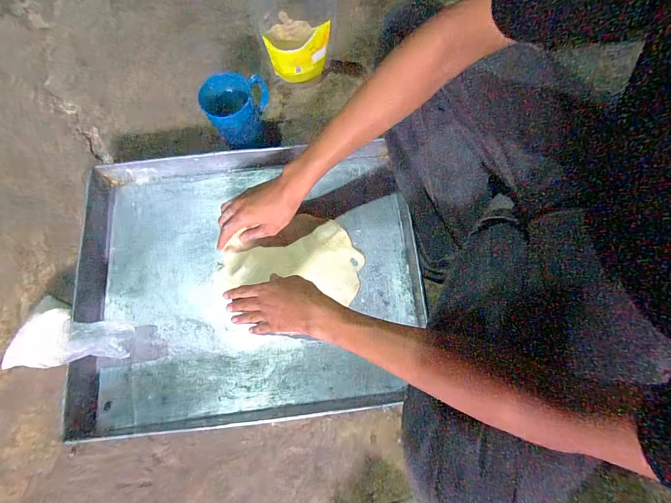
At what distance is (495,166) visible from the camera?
0.411 metres

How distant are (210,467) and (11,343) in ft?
1.113

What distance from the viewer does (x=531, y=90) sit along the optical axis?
1.138 ft

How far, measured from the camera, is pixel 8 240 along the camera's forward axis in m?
0.521

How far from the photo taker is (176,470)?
433 millimetres

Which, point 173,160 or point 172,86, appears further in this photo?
point 172,86

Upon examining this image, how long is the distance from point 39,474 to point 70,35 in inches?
30.83

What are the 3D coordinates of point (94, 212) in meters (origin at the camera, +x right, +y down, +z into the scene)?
(-0.407, -0.066, 0.528)

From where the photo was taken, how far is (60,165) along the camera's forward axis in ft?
1.851

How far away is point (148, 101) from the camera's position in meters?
0.618

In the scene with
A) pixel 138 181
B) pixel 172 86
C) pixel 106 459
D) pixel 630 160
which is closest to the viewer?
pixel 630 160

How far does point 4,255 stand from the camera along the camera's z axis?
51.3 centimetres

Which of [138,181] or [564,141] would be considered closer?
[564,141]

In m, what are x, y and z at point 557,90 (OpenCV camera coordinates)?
(0.241, -0.175, 0.339)

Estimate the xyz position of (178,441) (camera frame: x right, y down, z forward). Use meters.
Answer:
(-0.226, 0.274, 0.449)

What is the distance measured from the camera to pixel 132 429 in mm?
437

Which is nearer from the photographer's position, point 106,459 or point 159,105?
point 106,459

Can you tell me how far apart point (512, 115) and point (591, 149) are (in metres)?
0.093

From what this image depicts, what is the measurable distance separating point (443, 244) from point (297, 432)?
347 mm

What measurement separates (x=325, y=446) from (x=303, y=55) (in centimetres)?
64.0

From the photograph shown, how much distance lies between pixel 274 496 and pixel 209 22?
2.835 ft

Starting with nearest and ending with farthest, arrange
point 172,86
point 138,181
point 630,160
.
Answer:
1. point 630,160
2. point 138,181
3. point 172,86

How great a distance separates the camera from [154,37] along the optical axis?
63.6 centimetres
